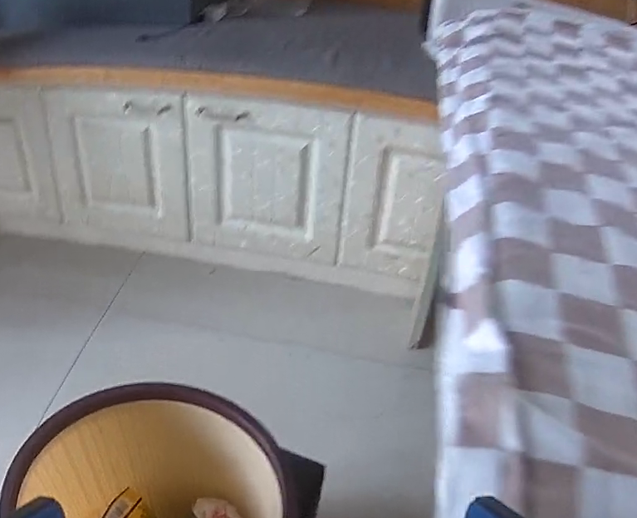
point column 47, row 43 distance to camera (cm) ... 127.3
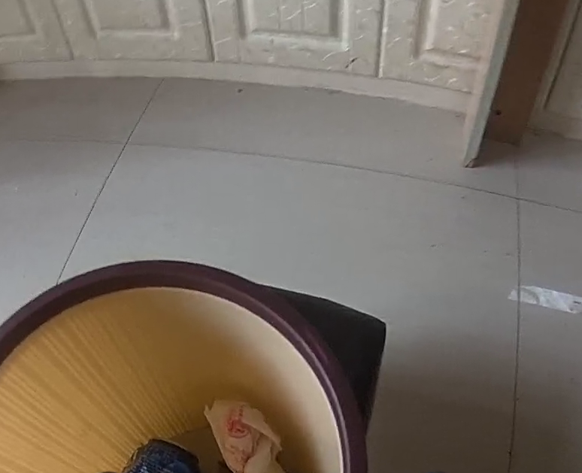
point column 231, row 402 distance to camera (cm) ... 41.4
